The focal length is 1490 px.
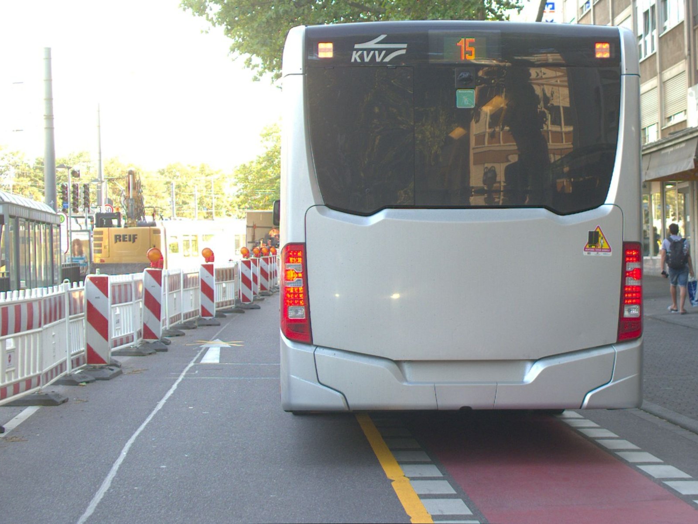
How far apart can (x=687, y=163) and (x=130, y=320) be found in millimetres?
17413

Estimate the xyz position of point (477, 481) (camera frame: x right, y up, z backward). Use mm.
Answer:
(834, -1412, -9694)

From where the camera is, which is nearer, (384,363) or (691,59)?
(384,363)

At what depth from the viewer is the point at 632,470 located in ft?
33.7

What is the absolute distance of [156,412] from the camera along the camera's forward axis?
13.8 metres

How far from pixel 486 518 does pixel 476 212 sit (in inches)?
90.8

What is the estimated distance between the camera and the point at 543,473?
9978 millimetres

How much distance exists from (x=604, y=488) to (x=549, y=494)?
1.40 feet

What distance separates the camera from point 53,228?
44418 mm

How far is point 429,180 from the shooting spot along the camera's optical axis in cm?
983

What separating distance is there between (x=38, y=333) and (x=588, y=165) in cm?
606

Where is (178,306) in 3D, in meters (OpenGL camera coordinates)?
(-2.85, -0.74, -25.04)

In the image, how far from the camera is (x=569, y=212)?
392 inches

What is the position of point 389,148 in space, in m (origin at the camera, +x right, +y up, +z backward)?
(0.27, 0.74, -9.82)

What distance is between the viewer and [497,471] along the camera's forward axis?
33.1ft

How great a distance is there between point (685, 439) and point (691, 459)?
4.07ft

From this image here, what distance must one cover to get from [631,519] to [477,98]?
3.01m

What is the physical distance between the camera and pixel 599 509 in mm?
8729

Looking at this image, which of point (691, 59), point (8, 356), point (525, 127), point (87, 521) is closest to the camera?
point (87, 521)

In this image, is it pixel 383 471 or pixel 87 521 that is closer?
pixel 87 521

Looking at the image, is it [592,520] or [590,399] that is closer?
[592,520]

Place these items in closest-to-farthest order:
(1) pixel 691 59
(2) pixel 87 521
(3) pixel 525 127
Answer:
(2) pixel 87 521 → (3) pixel 525 127 → (1) pixel 691 59

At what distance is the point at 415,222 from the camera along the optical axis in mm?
9842
